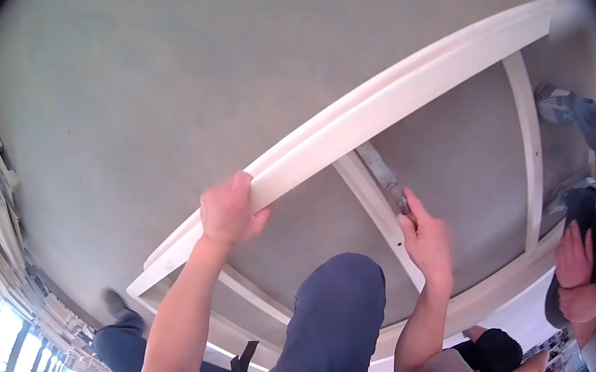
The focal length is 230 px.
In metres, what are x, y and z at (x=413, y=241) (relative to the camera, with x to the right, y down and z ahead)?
(0.183, 0.085, 0.330)

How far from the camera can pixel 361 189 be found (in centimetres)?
45.0

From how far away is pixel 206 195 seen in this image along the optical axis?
13.66 inches

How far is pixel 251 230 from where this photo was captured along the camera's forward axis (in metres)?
0.352

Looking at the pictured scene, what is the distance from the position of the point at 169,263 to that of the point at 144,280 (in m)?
0.185

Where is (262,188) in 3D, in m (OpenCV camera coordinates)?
(-0.053, 0.003, 0.346)

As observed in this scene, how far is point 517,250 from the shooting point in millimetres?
589

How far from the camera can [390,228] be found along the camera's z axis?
1.587 feet

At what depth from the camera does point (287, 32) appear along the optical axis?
0.352m

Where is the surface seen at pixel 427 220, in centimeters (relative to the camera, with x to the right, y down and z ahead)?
(20.8, 5.2, 33.1)

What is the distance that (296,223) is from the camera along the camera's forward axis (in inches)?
21.51

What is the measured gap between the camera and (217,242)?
335 millimetres

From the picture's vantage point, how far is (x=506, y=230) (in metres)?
0.515

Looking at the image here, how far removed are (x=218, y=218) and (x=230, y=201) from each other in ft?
0.106
